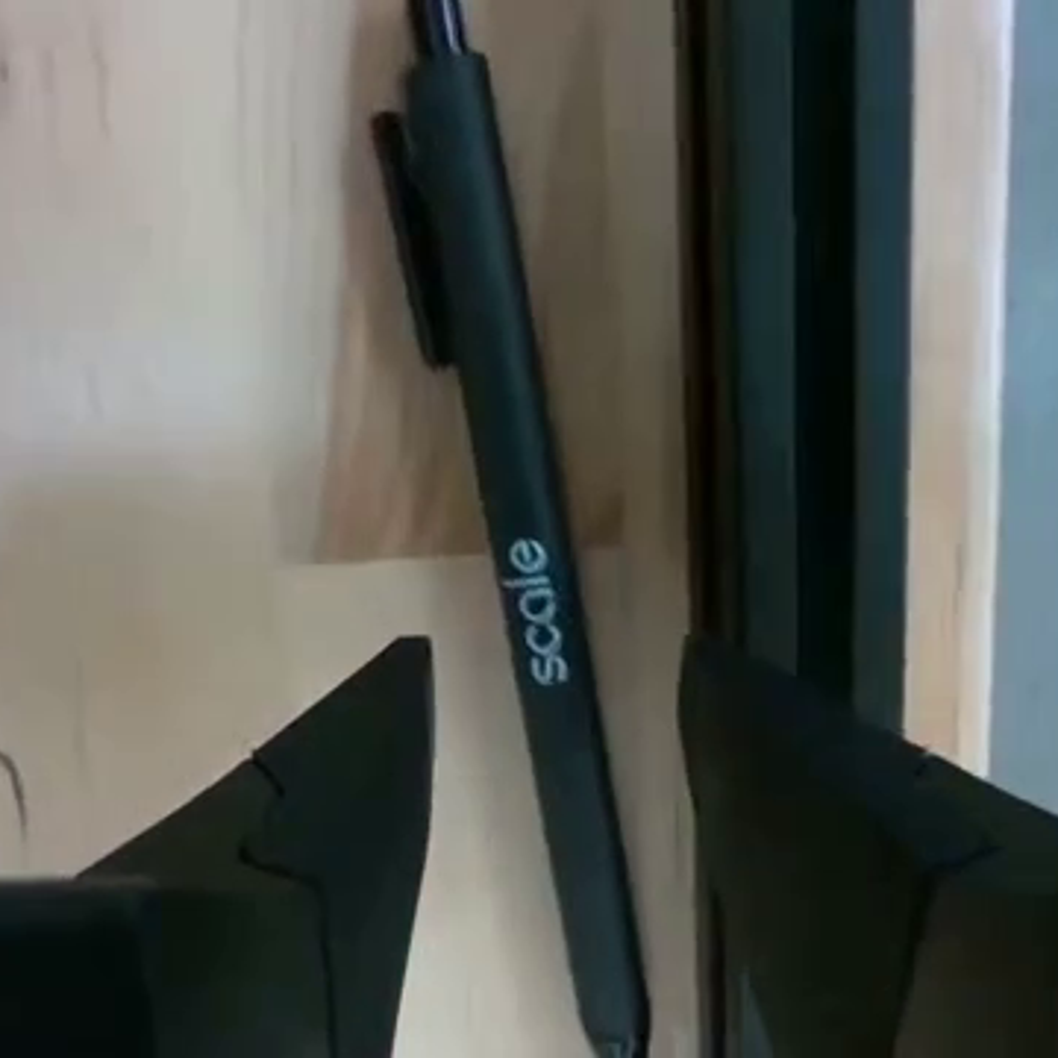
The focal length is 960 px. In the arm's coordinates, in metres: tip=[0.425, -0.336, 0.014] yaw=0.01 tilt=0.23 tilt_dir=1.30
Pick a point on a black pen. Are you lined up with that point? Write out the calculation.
Black pen: at (515, 559)
Spot straight below the gripper: (566, 674)
Error right in the image ≈ -0.007 m
Error up in the image ≈ 0.015 m
Image right, in the arm's axes = (cos(yaw), sin(yaw)) = (cos(0.01), sin(0.01)) = (1.000, 0.010)
Image up, in the arm's axes = (-sin(yaw), cos(yaw)) = (-0.010, 1.000)
Move = error right · image right + error up · image up = -0.007 · (1.000, 0.010) + 0.015 · (-0.010, 1.000) = (-0.007, 0.015) m
Goal = tip + move = (0.425, -0.336) + (-0.007, 0.015) = (0.418, -0.321) m
Distance to move = √((-0.007)² + 0.015²) = 0.017 m
Lined up (within 0.02 m)? 0.017 < 0.02, so yes
